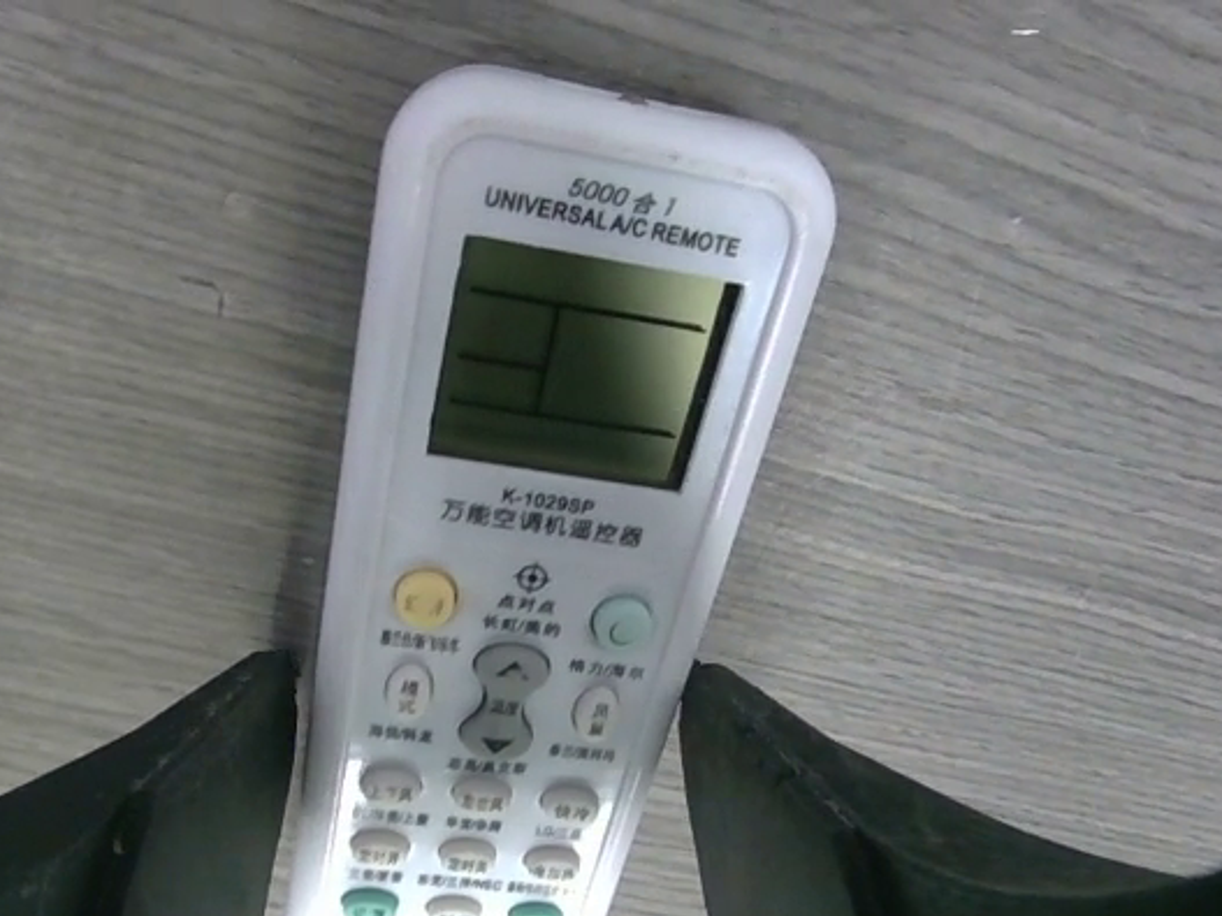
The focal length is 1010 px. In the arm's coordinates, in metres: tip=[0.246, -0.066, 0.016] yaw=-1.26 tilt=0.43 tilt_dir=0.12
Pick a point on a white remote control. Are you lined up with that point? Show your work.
White remote control: at (599, 226)
Spot straight below the gripper: (479, 681)
Error right in the picture ≈ 0.011 m
Error up in the picture ≈ 0.068 m
Picture right, in the arm's axes = (cos(yaw), sin(yaw)) = (cos(-1.26), sin(-1.26)) = (0.306, -0.952)
Picture up, in the arm's axes = (-sin(yaw), cos(yaw)) = (0.952, 0.306)
Move = error right × picture right + error up × picture up = 0.011 × (0.306, -0.952) + 0.068 × (0.952, 0.306) = (0.068, 0.010) m
New position = tip + move = (0.246, -0.066) + (0.068, 0.010) = (0.314, -0.056) m
Distance to move = √(0.068² + 0.010²) = 0.069 m
Lined up (within 0.02 m)? 0.069 ≥ 0.02, so no
